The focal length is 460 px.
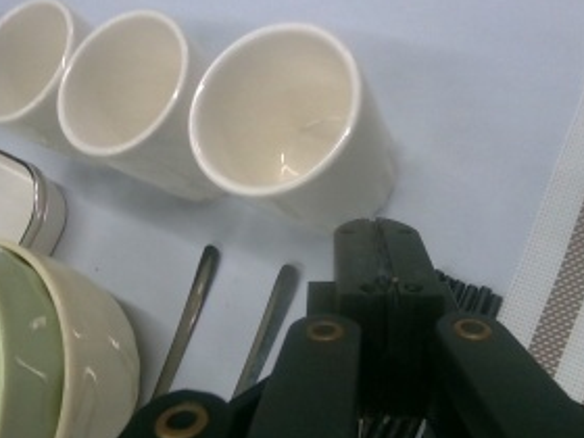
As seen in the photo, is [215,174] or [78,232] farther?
[78,232]

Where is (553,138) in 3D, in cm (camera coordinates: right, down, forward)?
(10.7, -3.3, 17.7)

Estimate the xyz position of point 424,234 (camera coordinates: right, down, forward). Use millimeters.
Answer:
(56, 7, 189)

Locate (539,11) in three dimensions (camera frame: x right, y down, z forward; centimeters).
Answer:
(11.0, -9.2, 19.2)

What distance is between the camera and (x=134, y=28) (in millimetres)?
192

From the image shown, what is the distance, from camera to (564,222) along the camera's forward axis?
0.550 ft

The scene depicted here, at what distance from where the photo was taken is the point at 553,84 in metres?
0.182

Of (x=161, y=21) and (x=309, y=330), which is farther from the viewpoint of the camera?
(x=161, y=21)

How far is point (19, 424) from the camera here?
0.151 metres

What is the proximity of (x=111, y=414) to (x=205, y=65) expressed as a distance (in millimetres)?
146

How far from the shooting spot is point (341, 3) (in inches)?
9.27

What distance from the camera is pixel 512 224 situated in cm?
17.6

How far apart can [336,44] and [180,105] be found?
0.204 feet

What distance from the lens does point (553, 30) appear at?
0.616 ft

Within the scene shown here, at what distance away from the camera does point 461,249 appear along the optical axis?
181mm

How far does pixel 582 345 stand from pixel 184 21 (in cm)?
26.5

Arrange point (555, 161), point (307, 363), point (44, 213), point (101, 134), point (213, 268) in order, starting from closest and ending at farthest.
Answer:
point (307, 363) < point (555, 161) < point (101, 134) < point (213, 268) < point (44, 213)

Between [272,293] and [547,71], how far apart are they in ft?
0.505

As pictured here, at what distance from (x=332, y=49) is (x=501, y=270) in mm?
106

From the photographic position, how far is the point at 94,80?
20.2cm

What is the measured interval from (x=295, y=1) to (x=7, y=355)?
21.0 centimetres

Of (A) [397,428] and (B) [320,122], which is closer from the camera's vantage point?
(A) [397,428]

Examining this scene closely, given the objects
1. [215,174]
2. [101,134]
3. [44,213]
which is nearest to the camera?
[215,174]
